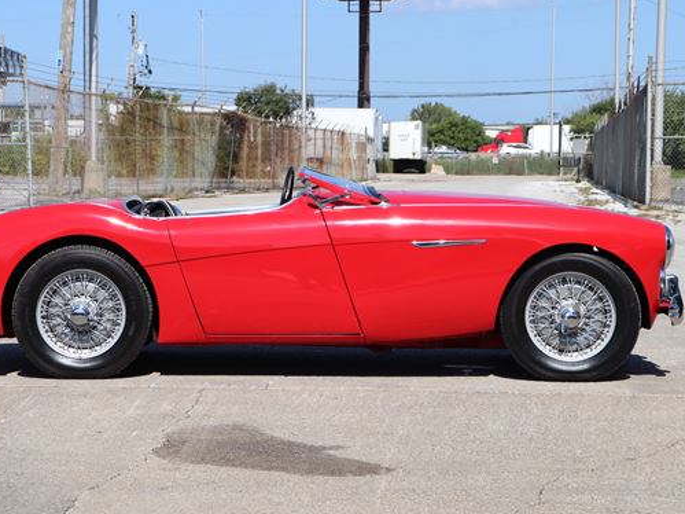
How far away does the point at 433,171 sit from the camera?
7892 centimetres

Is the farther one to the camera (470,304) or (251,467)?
(470,304)

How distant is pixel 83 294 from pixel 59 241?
1.10 ft

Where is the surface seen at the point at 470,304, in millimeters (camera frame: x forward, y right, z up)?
(5608, 697, -258)

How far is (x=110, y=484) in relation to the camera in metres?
4.09

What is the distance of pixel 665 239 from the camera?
5686 millimetres

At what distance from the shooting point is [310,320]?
5591mm

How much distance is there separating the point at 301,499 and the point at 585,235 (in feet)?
8.10

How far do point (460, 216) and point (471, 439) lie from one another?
1408 mm

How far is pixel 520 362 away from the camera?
224 inches

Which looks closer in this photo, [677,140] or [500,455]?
[500,455]

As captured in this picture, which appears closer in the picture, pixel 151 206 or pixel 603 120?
pixel 151 206

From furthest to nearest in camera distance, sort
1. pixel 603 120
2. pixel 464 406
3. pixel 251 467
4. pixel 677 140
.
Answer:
pixel 603 120 > pixel 677 140 > pixel 464 406 > pixel 251 467

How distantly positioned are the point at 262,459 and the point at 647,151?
1830 centimetres

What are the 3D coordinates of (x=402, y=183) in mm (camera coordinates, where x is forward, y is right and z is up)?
(49351, 2910, 3542)

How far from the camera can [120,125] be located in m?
25.8

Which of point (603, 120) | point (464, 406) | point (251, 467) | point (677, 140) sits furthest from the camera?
point (603, 120)

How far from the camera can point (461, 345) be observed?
19.0 feet

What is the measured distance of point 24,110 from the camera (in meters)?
20.5

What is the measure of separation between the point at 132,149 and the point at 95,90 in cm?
173

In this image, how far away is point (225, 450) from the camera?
4.54m

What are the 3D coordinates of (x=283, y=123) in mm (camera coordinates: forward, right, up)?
(37434, -2168, 4915)

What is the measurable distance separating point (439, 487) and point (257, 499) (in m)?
0.73
